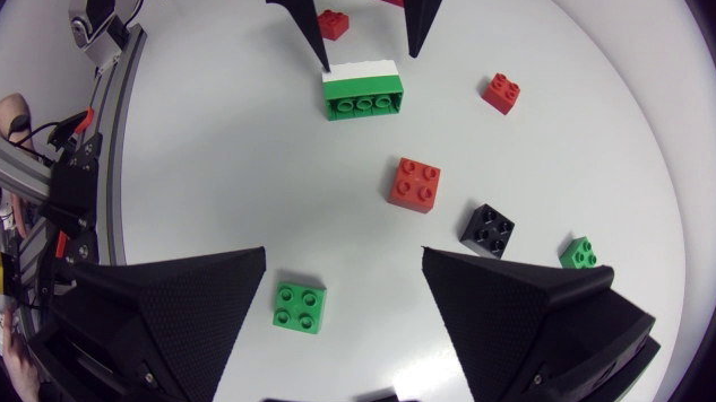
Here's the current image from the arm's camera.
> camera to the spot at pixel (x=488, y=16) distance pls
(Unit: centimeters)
Approx. 27.5 centimeters.
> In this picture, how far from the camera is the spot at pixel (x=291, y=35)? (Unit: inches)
Approx. 9.9 inches.
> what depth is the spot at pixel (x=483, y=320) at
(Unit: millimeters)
Approx. 67 millimeters.
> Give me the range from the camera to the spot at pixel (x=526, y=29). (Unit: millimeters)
Approx. 273 millimeters.
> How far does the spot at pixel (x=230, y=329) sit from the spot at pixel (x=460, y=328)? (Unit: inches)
Approx. 3.3 inches.
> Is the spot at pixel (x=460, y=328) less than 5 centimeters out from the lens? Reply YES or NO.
NO.
